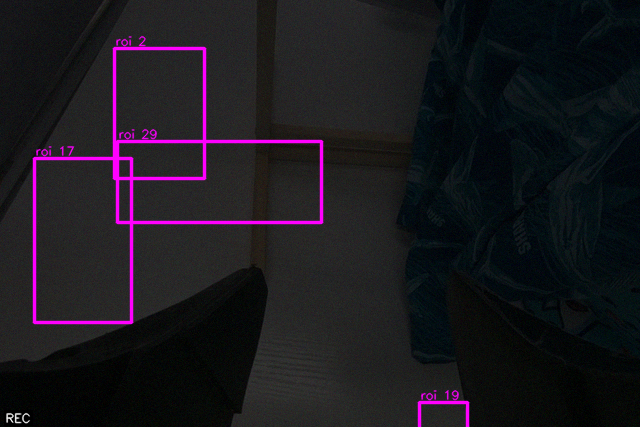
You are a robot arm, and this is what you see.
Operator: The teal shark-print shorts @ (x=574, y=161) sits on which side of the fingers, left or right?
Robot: Right
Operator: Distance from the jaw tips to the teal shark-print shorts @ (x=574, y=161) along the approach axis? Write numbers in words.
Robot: Five centimetres
